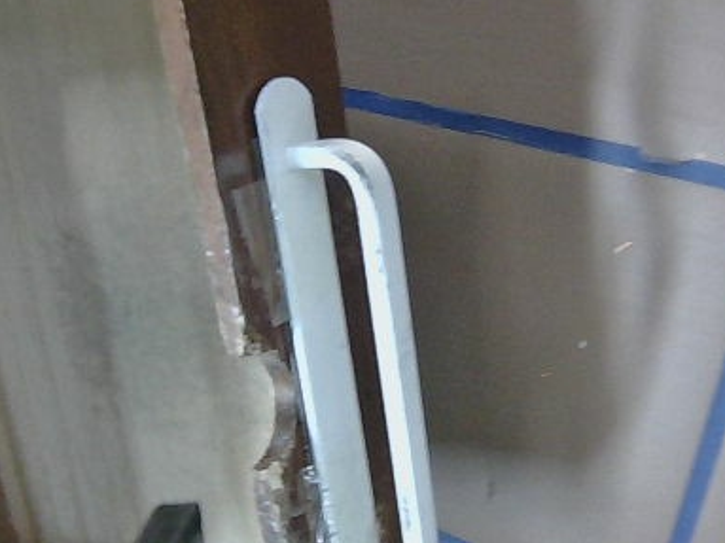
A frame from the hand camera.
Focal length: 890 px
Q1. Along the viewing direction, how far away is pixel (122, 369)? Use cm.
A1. 39.5 cm

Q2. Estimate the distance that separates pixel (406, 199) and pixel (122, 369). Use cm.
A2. 16.0 cm

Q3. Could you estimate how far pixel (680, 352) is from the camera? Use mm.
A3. 395 mm

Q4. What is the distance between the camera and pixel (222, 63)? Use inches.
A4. 10.4 in

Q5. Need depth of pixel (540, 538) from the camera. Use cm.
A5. 46.9 cm

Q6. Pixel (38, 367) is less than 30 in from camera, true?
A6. Yes

